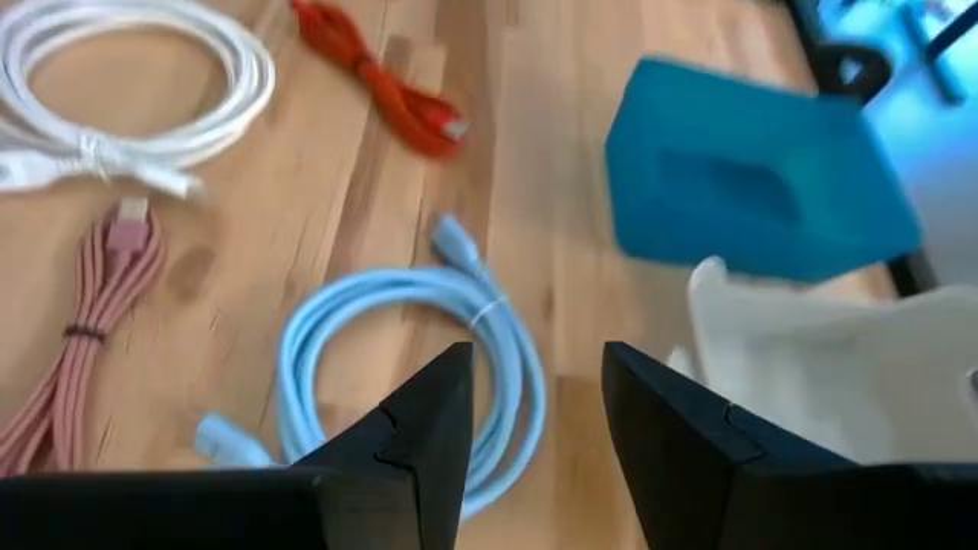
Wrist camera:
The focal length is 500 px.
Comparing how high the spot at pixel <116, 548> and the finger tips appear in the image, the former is lower.
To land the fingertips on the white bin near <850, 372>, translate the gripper 21.2 cm to the right, 11.1 cm down and 17.6 cm forward.
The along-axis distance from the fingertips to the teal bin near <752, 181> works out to 29.2 cm.
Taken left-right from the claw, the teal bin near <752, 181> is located 18.7 cm to the right.
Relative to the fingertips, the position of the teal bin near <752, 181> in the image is higher.
